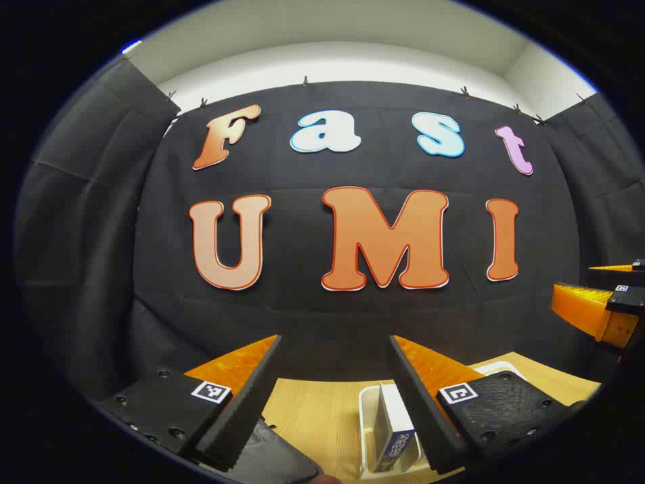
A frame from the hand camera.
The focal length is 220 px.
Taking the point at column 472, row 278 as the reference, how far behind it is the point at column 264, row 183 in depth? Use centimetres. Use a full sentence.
Relative to the camera, the point at column 264, row 183 is deeper than the point at column 472, row 278 by 11.4 cm.

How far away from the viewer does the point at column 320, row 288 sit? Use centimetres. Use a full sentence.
Along the camera's viewing axis, the point at column 320, row 288 is 59.5 cm out.

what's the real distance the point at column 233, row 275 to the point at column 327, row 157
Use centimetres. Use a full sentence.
Between the point at column 233, row 275 and the point at column 327, row 157, the distance is 50.6 cm.

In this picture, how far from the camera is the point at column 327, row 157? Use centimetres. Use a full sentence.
The point at column 327, row 157 is at a depth of 62.1 cm.

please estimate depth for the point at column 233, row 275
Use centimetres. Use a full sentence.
Measured from the camera, the point at column 233, row 275 is 62.8 cm away.

